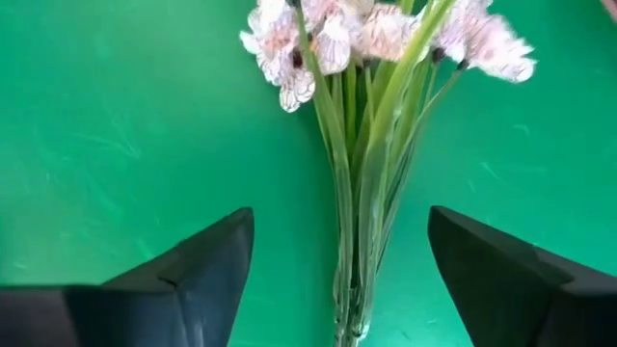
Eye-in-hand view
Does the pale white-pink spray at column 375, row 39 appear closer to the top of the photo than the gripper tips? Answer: Yes.
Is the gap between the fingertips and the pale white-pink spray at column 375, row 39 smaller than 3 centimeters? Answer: No.
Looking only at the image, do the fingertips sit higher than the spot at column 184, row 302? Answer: Yes.
